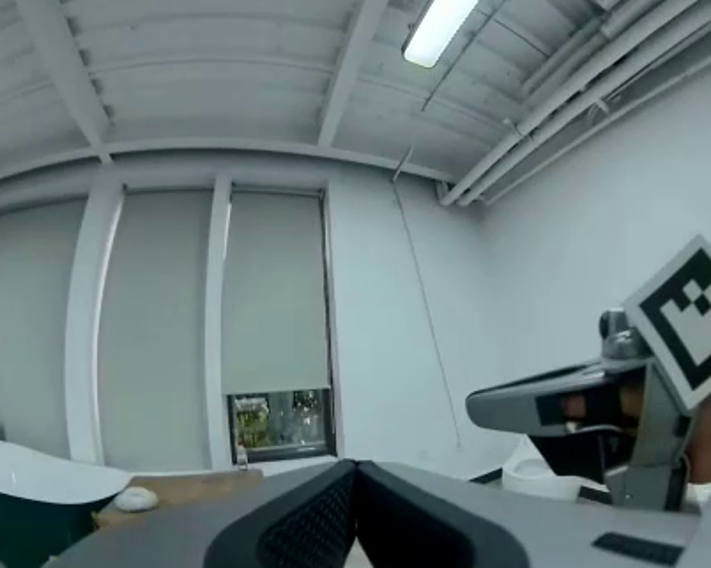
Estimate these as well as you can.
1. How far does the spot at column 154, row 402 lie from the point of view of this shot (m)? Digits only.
1.37
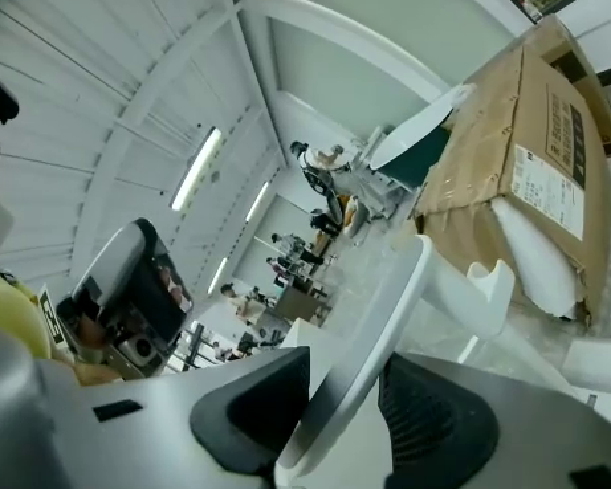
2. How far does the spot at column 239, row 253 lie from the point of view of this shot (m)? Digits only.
5.13
